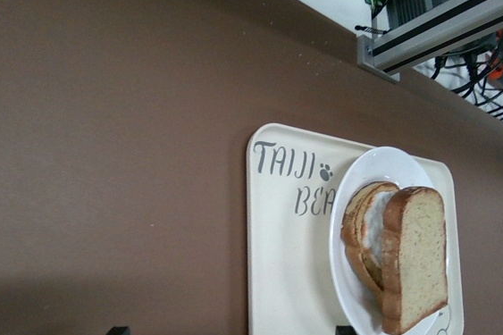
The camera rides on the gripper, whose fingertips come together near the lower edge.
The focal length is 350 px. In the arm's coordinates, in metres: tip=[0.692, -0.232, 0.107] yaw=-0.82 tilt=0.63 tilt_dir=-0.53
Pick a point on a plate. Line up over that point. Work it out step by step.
Plate: pixel (389, 164)
Where the gripper would land: (155, 297)
Offset right in the image ≈ 0.268 m
Offset up in the image ≈ 0.122 m
Image right, in the arm's axes = (cos(yaw), sin(yaw)) = (cos(-0.82), sin(-0.82)) = (0.682, -0.731)
Image up, in the arm's axes = (-sin(yaw), cos(yaw)) = (0.731, 0.682)
Move = offset right × image right + offset up × image up = 0.268 × (0.682, -0.731) + 0.122 × (0.731, 0.682) = (0.272, -0.113) m
Target = tip + move = (0.692, -0.232) + (0.272, -0.113) = (0.964, -0.345) m
Length of the move = √(0.272² + (-0.113)²) = 0.295 m
Lined up before moving (within 0.02 m)? 0.295 ≥ 0.02, so no
